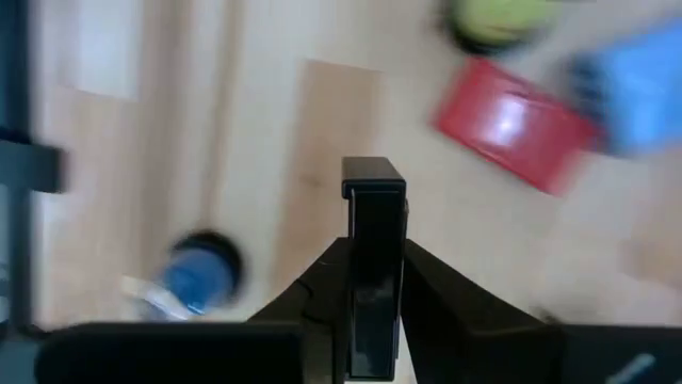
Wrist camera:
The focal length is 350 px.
| the red block located at (505, 118) real-world length (centimetres) | 6.2 |
| viewer distance to the red block located at (505, 118) (centimetres) | 14.7 |
| the red block located at (505, 118) width (real) (centimetres) | 3.4 |
